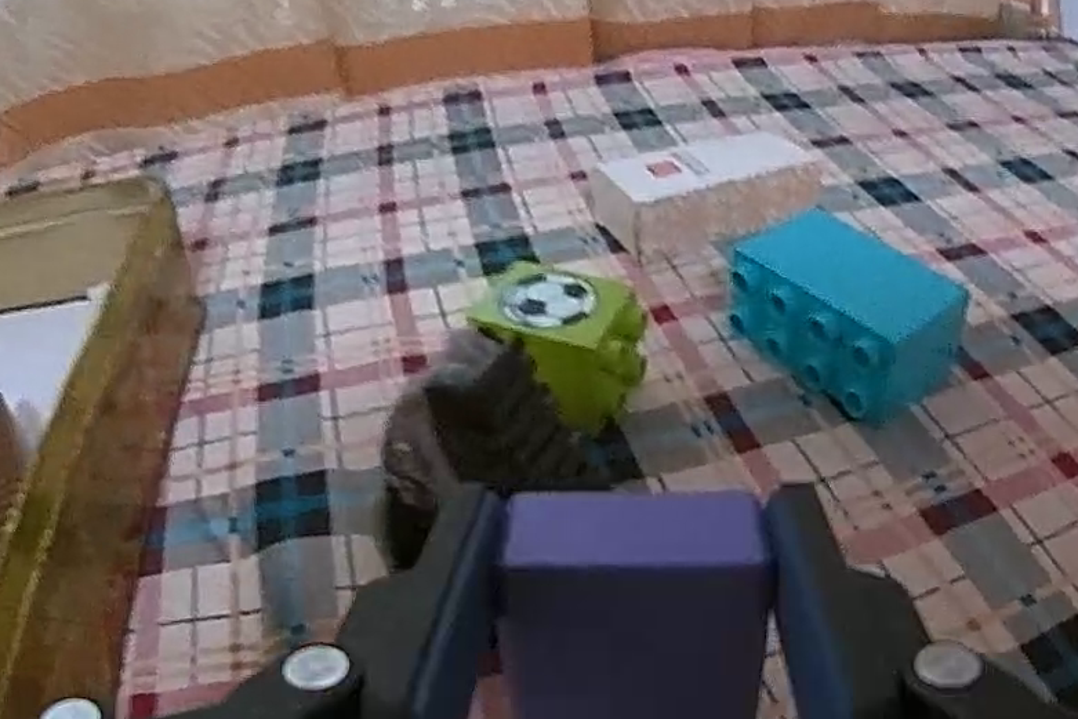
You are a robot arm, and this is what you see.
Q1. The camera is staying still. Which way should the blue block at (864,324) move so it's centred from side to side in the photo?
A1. Left

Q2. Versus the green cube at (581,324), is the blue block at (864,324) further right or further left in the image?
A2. Right

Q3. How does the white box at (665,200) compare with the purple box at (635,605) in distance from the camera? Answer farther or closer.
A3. Farther

